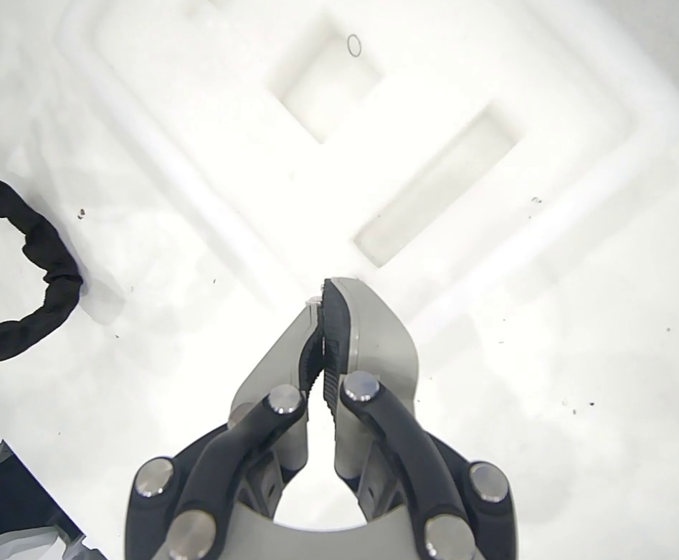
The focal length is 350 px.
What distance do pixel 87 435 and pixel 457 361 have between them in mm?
348

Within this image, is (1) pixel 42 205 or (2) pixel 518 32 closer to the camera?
(2) pixel 518 32

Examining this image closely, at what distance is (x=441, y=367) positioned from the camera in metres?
0.222

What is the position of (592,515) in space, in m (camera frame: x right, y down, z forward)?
(0.172, 0.158, 0.210)

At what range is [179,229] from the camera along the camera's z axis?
10.05 inches

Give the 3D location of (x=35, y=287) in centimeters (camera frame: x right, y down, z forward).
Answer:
(-28.1, 0.6, 29.8)

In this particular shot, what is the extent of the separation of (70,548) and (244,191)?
1.093 m

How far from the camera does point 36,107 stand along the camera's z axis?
27.2 centimetres

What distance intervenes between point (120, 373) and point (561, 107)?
1.193 ft

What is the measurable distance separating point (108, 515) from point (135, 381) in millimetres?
167

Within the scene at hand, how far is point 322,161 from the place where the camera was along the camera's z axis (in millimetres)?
194

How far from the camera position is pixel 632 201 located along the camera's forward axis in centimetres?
18.6

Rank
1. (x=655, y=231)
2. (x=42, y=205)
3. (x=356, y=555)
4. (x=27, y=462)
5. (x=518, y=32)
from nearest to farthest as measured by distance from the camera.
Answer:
(x=356, y=555) → (x=518, y=32) → (x=655, y=231) → (x=42, y=205) → (x=27, y=462)

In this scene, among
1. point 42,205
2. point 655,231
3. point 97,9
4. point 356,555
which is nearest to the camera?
point 356,555

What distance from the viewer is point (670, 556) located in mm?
200

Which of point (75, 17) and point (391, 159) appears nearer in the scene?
point (391, 159)

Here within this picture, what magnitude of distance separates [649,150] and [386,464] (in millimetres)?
185

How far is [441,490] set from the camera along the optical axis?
62 mm

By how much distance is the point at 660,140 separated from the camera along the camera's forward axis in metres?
0.151

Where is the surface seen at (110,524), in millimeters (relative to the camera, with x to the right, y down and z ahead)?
(-238, 252, 317)

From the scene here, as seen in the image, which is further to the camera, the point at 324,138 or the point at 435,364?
the point at 435,364

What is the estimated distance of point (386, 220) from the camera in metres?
0.191

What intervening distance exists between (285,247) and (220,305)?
8.8 cm
